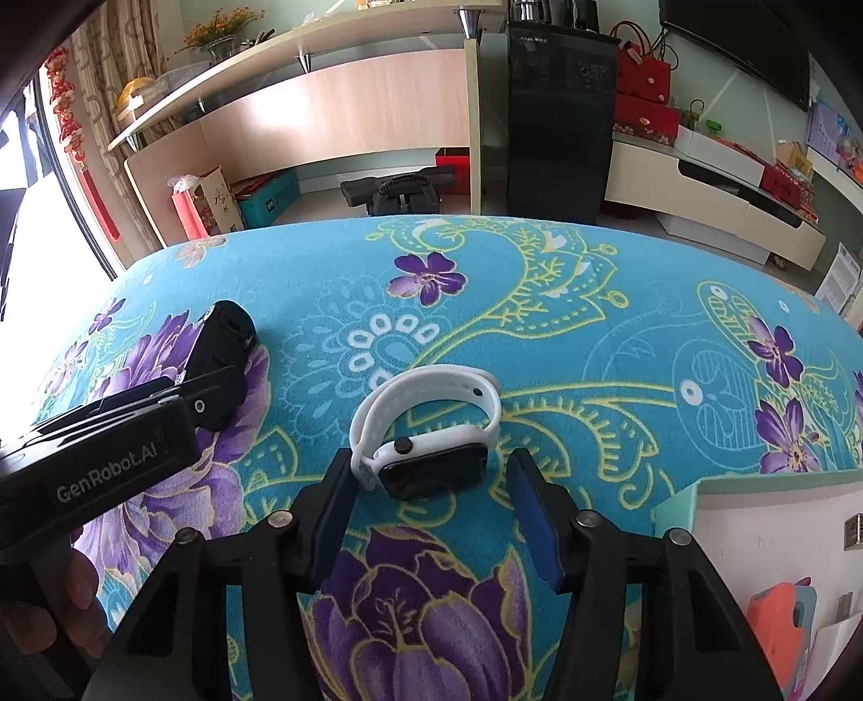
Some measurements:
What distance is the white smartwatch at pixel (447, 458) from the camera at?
about 10.0 cm
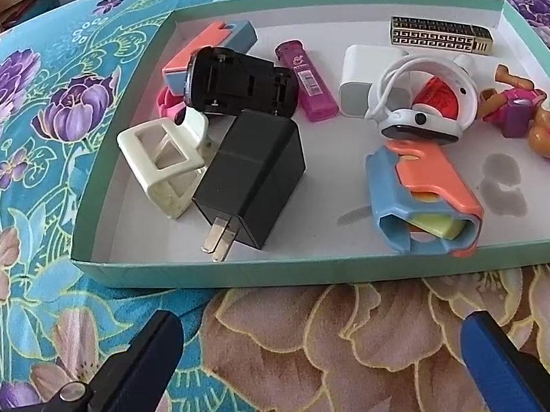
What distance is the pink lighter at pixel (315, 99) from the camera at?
about 21.2 cm
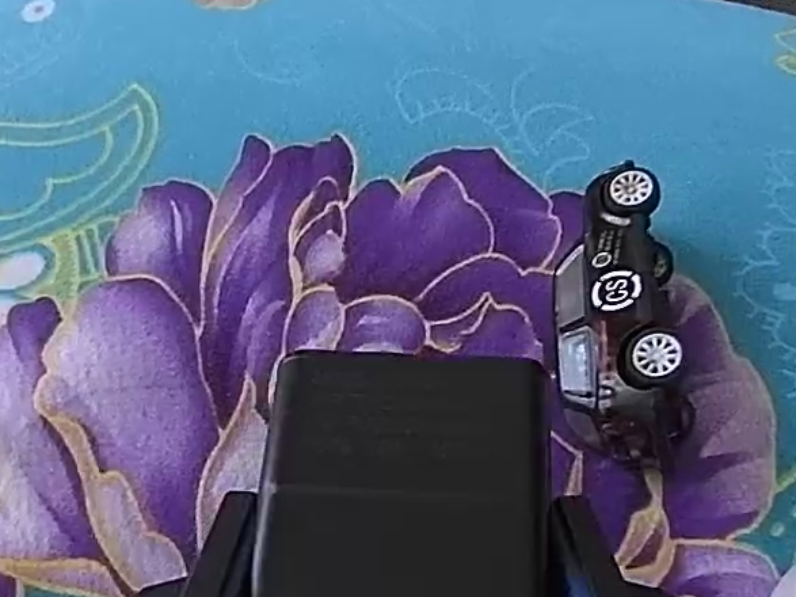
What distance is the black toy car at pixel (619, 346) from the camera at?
about 16.6 cm
